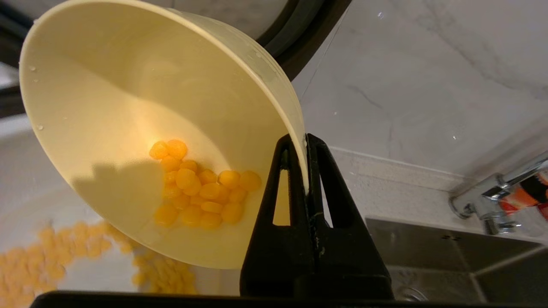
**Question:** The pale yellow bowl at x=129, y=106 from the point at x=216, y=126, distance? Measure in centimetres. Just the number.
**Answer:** 5

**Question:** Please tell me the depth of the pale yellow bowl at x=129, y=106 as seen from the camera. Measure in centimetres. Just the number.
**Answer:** 16

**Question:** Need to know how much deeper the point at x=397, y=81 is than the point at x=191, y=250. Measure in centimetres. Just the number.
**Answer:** 26

